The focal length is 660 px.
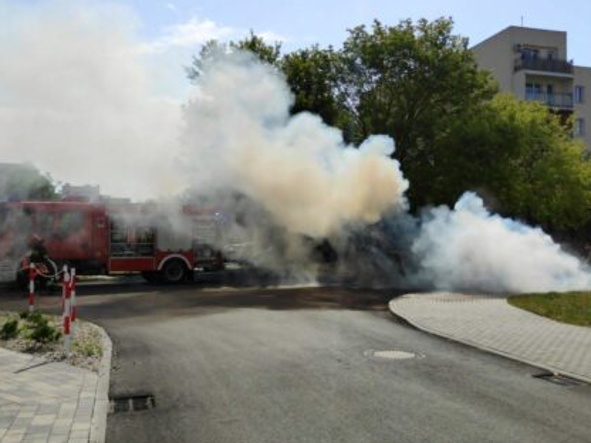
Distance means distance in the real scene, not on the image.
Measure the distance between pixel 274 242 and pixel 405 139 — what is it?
10.5 metres

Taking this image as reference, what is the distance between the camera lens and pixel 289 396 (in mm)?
6755

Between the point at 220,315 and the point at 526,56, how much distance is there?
141ft

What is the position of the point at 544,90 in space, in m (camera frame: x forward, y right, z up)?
(49.59, 19.09, 10.07)

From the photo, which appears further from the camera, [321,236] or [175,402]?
[321,236]

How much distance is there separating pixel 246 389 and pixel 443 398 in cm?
208

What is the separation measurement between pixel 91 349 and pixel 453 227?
14.1 metres

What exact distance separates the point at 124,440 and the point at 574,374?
536 centimetres

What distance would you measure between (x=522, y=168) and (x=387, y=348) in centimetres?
2486

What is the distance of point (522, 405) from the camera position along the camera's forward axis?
6.47 metres

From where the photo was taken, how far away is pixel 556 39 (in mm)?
50268

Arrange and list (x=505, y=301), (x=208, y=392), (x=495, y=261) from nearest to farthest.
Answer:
(x=208, y=392) → (x=505, y=301) → (x=495, y=261)

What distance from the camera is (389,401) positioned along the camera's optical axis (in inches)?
259

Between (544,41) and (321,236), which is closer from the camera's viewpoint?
(321,236)

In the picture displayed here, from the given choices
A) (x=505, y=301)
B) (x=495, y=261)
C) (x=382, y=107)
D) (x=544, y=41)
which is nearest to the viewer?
(x=505, y=301)

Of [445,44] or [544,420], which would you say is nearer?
[544,420]

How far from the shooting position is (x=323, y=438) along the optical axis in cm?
540

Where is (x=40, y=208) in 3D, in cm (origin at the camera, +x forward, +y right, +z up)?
(2024, -763, 40)

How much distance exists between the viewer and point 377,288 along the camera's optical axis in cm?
1928

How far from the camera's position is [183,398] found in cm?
677

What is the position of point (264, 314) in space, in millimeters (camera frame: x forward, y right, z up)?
(13397, -613, -1884)

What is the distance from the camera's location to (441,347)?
9758 millimetres

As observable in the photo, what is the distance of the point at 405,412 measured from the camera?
6161 mm
